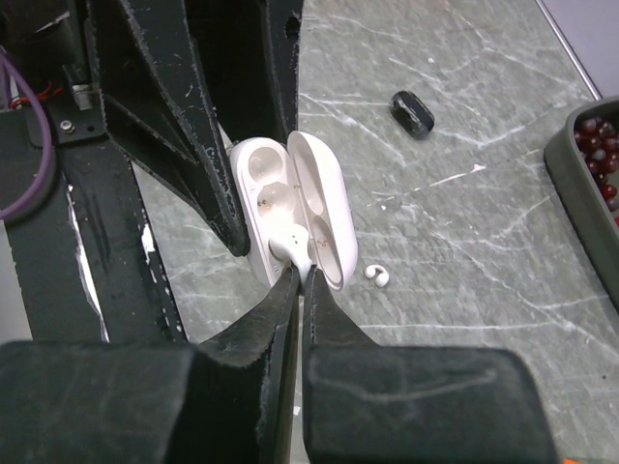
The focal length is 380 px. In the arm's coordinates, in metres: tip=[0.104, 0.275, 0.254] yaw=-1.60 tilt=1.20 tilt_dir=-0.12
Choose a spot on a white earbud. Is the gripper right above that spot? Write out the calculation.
White earbud: at (288, 244)
Going straight down, the gripper lands at: (255, 324)
Error right in the picture: about -0.007 m (measured in the arm's xy plane; from this camera angle, the point appears right of the landing spot)
Error up in the picture: about 0.010 m
Picture right, in the arm's axes = (cos(yaw), sin(yaw)) = (cos(-1.60), sin(-1.60)) = (-0.029, -1.000)
Picture up, in the arm's axes = (-sin(yaw), cos(yaw)) = (1.000, -0.029)
Move = error right * picture right + error up * picture up = -0.007 * (-0.029, -1.000) + 0.010 * (1.000, -0.029) = (0.010, 0.007) m
Target = tip + move = (0.104, 0.275) + (0.010, 0.007) = (0.114, 0.282) m
Distance to move = sqrt(0.010^2 + 0.007^2) = 0.012 m
Lined up (within 0.02 m)? 0.012 < 0.02, so yes
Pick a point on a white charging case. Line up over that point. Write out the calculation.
White charging case: at (291, 184)
Going straight down, the gripper lands at: (255, 324)
Error right in the picture: about -0.008 m (measured in the arm's xy plane; from this camera angle, the point appears right of the landing spot)
Error up in the picture: about 0.034 m
Picture right, in the arm's axes = (cos(yaw), sin(yaw)) = (cos(-1.60), sin(-1.60)) = (-0.029, -1.000)
Picture up, in the arm's axes = (-sin(yaw), cos(yaw)) = (1.000, -0.029)
Move = error right * picture right + error up * picture up = -0.008 * (-0.029, -1.000) + 0.034 * (1.000, -0.029) = (0.034, 0.007) m
Target = tip + move = (0.104, 0.275) + (0.034, 0.007) = (0.138, 0.282) m
Distance to move = sqrt(0.034^2 + 0.007^2) = 0.035 m
Lined up before the move (within 0.02 m)? 0.035 >= 0.02, so no
